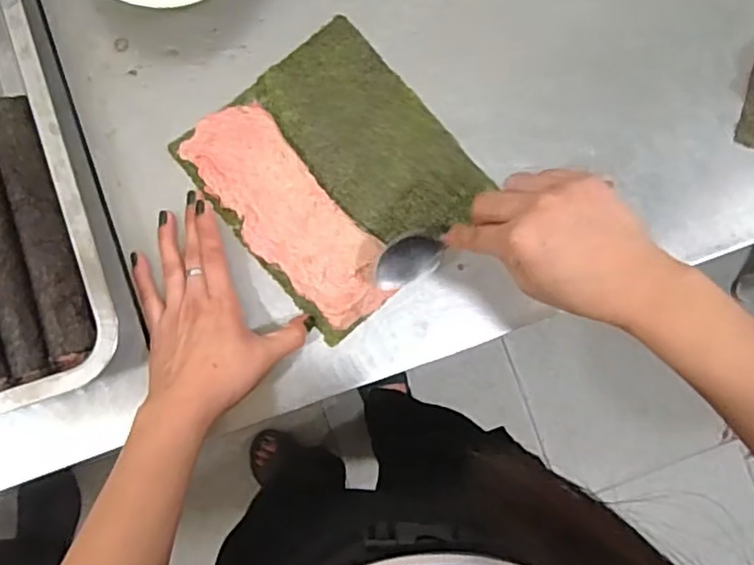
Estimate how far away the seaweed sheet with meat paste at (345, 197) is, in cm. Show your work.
Opposite edges: (210, 114), (379, 310)
True size ≈ 20.2 cm
Apparent size = sqrt((379 - 210)^2 + (310 - 114)^2) = 259 px
Focal length ≈ 630 px
Depth = focal length * true size / apparent size = 630 * 20.2 / 259 = 49.1 cm
